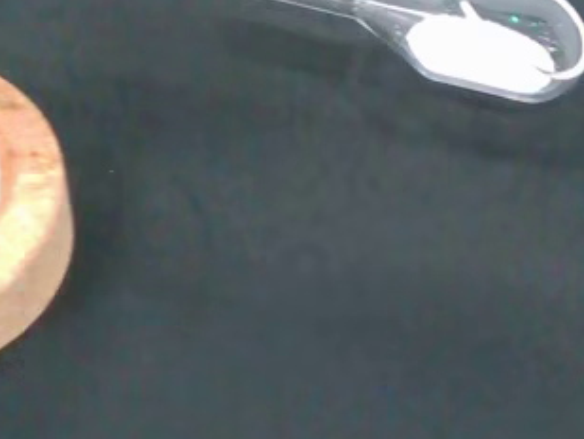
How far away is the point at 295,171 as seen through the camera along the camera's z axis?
1.090 ft

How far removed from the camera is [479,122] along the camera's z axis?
34.7 cm

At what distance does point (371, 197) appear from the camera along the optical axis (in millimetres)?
330

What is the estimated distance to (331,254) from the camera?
320 mm

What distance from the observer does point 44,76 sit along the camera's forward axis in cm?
33.9

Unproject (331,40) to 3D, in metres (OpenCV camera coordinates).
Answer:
(0.012, -0.055, 0.356)

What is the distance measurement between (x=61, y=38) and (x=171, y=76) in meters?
0.033

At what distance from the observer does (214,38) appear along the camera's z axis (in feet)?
1.154

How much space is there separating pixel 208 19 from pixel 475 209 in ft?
0.327

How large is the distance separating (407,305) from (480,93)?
0.078m

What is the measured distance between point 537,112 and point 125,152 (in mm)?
125

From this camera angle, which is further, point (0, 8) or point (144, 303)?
point (0, 8)

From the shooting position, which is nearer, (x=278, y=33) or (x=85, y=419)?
(x=85, y=419)

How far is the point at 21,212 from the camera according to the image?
11.09 inches

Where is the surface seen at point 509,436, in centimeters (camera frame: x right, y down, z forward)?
(5.7, 5.7, 30.0)

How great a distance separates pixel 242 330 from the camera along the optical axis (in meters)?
0.307

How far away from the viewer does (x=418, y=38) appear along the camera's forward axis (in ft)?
1.136

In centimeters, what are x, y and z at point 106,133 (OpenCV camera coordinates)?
(-5.2, -2.4, 33.2)

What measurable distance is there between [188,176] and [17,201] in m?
0.058

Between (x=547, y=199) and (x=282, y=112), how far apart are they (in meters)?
0.082

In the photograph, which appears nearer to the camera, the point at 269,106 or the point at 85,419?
the point at 85,419
